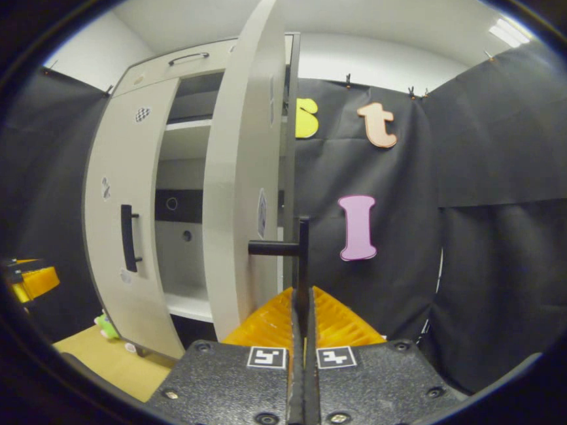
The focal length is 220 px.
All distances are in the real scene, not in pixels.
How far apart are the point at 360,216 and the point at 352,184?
15.8cm

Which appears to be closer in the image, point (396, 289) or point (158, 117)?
point (158, 117)

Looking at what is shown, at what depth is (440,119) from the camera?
0.731 meters

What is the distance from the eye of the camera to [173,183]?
600 mm

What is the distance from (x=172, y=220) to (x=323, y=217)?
592 millimetres

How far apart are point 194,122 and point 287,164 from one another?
20.4cm

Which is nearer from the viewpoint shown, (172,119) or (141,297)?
(141,297)

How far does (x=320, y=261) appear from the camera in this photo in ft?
2.879

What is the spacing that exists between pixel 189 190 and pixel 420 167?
0.988 metres

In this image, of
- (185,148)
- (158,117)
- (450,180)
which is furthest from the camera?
(450,180)

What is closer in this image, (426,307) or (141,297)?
(141,297)

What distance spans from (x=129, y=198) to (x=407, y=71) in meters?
1.483

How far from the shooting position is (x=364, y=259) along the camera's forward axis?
848mm

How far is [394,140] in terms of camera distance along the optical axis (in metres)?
0.830

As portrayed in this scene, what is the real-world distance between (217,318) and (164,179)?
64.3 cm

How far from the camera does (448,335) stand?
627 mm

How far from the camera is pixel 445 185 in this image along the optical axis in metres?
0.773

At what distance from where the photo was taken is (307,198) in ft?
2.903

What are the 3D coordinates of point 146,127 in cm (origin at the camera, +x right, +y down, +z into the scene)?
(-29.4, -19.8, 33.9)

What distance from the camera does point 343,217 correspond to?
86.4 cm

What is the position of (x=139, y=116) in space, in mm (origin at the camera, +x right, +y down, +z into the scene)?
(-331, -240, 340)

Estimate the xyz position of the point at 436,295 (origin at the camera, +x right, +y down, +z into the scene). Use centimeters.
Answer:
(78.3, 50.4, 79.5)

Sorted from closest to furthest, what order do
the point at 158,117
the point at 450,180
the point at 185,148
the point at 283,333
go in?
1. the point at 283,333
2. the point at 158,117
3. the point at 185,148
4. the point at 450,180
